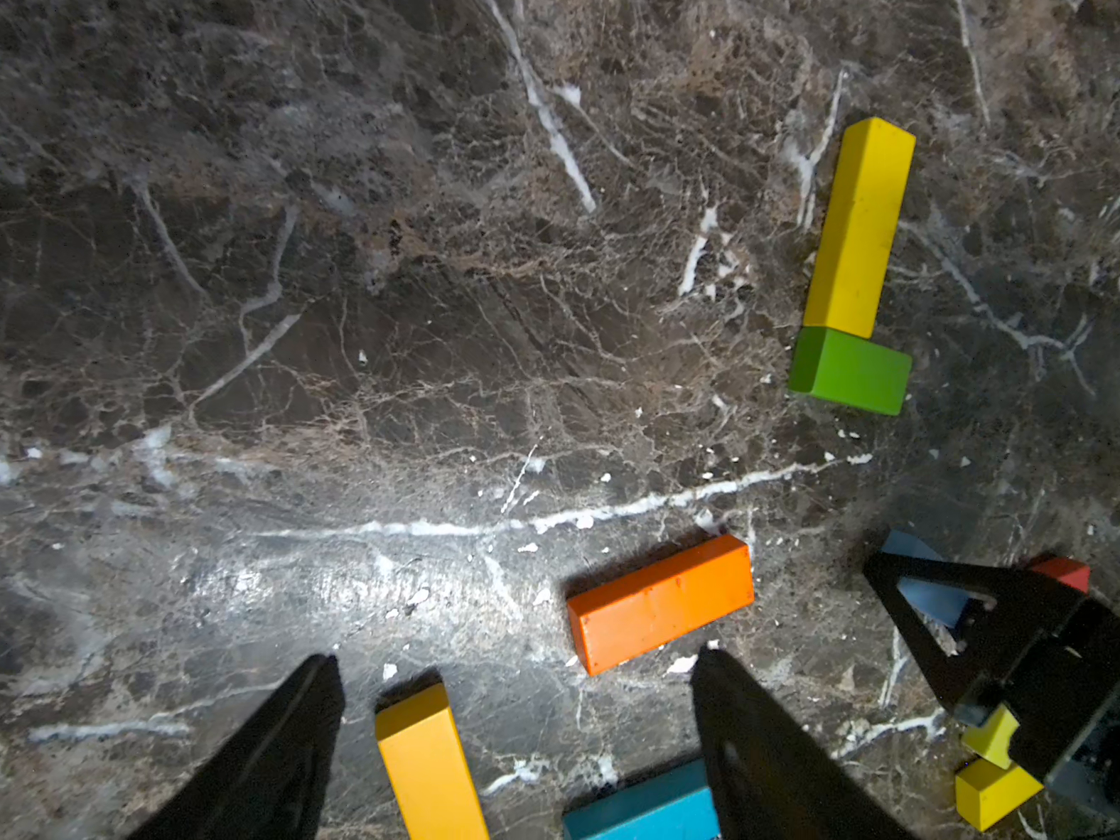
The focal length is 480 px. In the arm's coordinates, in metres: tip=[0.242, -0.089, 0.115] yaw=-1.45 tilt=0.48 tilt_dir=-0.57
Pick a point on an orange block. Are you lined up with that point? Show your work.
Orange block: pixel (689, 589)
Spot straight below the gripper: (430, 510)
Gap right in the picture ≈ 0.115 m
Gap up in the picture ≈ -0.041 m
Picture right, in the arm's axes = (cos(yaw), sin(yaw)) = (cos(-1.45), sin(-1.45)) = (0.121, -0.993)
Picture up, in the arm's axes = (-sin(yaw), cos(yaw)) = (0.993, 0.121)
Move = gap right * picture right + gap up * picture up = 0.115 * (0.121, -0.993) + (-0.041) * (0.993, 0.121) = (-0.027, -0.119) m
New position = tip + move = (0.242, -0.089) + (-0.027, -0.119) = (0.215, -0.208) m
Length of the move = sqrt((-0.027)^2 + (-0.119)^2) = 0.122 m
Lined up (within 0.02 m)? 0.122 >= 0.02, so no
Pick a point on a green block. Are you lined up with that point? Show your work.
Green block: pixel (846, 370)
Spot straight below the gripper: (430, 510)
Gap right in the picture ≈ 0.195 m
Gap up in the picture ≈ 0.051 m
Picture right, in the arm's axes = (cos(yaw), sin(yaw)) = (cos(-1.45), sin(-1.45)) = (0.121, -0.993)
Picture up, in the arm's axes = (-sin(yaw), cos(yaw)) = (0.993, 0.121)
Move = gap right * picture right + gap up * picture up = 0.195 * (0.121, -0.993) + 0.051 * (0.993, 0.121) = (0.074, -0.187) m
New position = tip + move = (0.242, -0.089) + (0.074, -0.187) = (0.316, -0.276) m
Length of the move = sqrt(0.074^2 + (-0.187)^2) = 0.201 m
Lined up (within 0.02 m)? 0.201 >= 0.02, so no
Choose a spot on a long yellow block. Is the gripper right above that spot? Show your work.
Long yellow block: pixel (993, 791)
Spot straight below the gripper: (430, 510)
Gap right in the picture ≈ 0.356 m
Gap up in the picture ≈ -0.205 m
Picture right, in the arm's axes = (cos(yaw), sin(yaw)) = (cos(-1.45), sin(-1.45)) = (0.121, -0.993)
Picture up, in the arm's axes = (-sin(yaw), cos(yaw)) = (0.993, 0.121)
Move = gap right * picture right + gap up * picture up = 0.356 * (0.121, -0.993) + (-0.205) * (0.993, 0.121) = (-0.160, -0.378) m
New position = tip + move = (0.242, -0.089) + (-0.160, -0.378) = (0.082, -0.467) m
Length of the move = sqrt((-0.160)^2 + (-0.378)^2) = 0.410 m
Lined up (within 0.02 m)? 0.410 >= 0.02, so no
